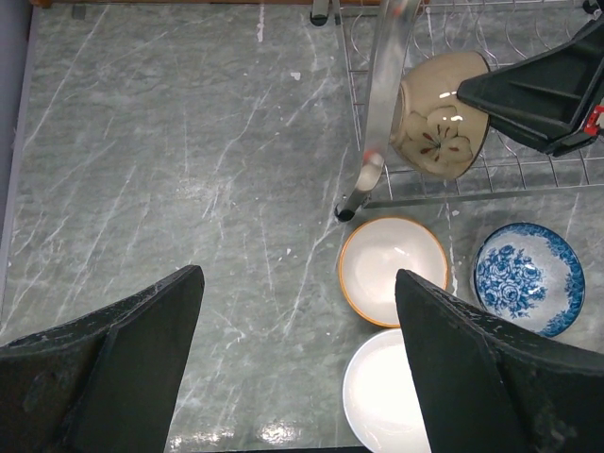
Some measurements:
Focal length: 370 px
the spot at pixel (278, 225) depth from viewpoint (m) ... 0.43
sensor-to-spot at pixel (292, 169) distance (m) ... 0.44
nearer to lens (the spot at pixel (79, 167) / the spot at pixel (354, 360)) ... spot at pixel (354, 360)
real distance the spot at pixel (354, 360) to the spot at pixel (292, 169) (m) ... 0.22
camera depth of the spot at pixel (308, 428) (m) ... 0.39
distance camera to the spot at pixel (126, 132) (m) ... 0.44
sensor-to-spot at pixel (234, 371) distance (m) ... 0.40
